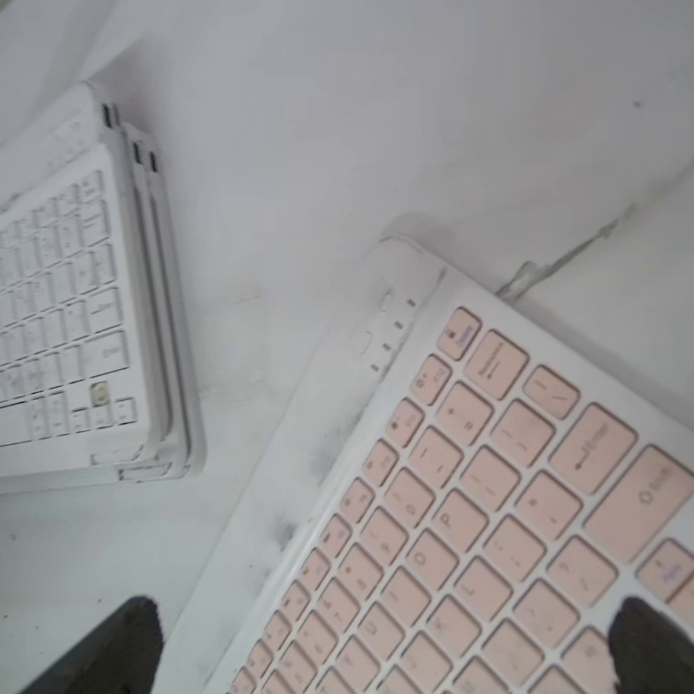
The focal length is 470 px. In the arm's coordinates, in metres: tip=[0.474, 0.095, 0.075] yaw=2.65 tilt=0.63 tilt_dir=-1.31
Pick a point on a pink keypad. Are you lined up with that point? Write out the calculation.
Pink keypad: pixel (452, 542)
Where the gripper would land if lowered straight down: (473, 529)
Gap right in the picture ≈ -0.007 m
Gap up in the picture ≈ -0.006 m
Picture right, in the arm's axes = (cos(yaw), sin(yaw)) = (cos(2.65), sin(2.65)) = (-0.882, 0.472)
Picture up, in the arm's axes = (-sin(yaw), cos(yaw)) = (-0.472, -0.882)
Move = gap right * picture right + gap up * picture up = -0.007 * (-0.882, 0.472) + (-0.006) * (-0.472, -0.882) = (0.009, 0.002) m
New position = tip + move = (0.474, 0.095) + (0.009, 0.002) = (0.483, 0.097) m
Length of the move = sqrt(0.009^2 + 0.002^2) = 0.009 m
Lined up (within 0.02 m)? 0.009 < 0.02, so yes
